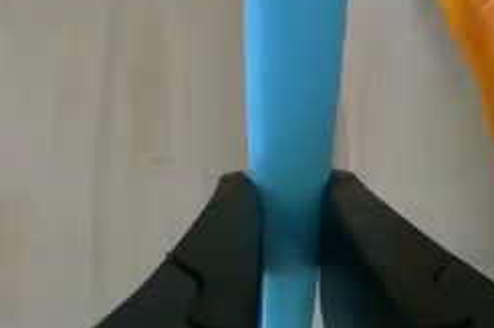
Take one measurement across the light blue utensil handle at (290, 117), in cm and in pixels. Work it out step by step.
Physical size ~ 1.3 cm
Edges: (247, 115), (336, 121)
Size in the image = sqrt((336 - 247)**2 + (121 - 115)**2) = 89 px
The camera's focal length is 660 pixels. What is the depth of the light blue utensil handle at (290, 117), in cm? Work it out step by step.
Distance = focal length * physical size / size in the image = 660 * 1.3 / 89 = 9.6 cm
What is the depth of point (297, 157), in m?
0.10
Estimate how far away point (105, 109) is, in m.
0.15
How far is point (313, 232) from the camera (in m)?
0.10
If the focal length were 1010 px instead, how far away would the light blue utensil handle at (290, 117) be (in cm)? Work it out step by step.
Distance = focal length * physical size / size in the image = 1010 * 1.3 / 89 = 14.8 cm
